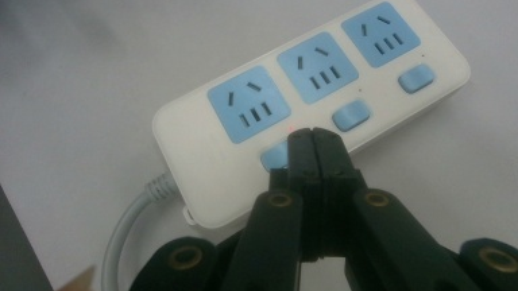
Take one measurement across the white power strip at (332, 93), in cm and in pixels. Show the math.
Real span ≈ 16.3 cm
Opposite edges: (175, 175), (444, 35)
Span in the image = √((444 - 175)² + (175 - 35)²) = 303 px
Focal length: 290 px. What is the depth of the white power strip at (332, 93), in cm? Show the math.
Depth = focal length × real span / span in the image = 290 × 16.3 / 303 = 15.6 cm
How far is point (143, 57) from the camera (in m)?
0.19
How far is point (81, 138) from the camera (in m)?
0.18
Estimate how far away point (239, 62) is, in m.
0.19
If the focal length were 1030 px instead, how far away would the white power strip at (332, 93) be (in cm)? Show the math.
Depth = focal length × real span / span in the image = 1030 × 16.3 / 303 = 55.4 cm
